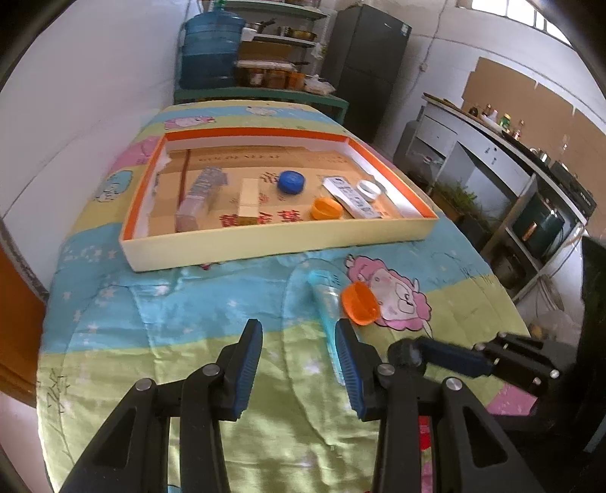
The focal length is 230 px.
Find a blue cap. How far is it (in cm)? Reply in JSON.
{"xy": [291, 182], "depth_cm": 23.2}
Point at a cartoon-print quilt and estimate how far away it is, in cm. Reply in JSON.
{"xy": [116, 325], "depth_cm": 11.4}
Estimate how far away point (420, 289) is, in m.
0.19
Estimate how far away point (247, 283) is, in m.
0.16
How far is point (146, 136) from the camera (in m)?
0.32
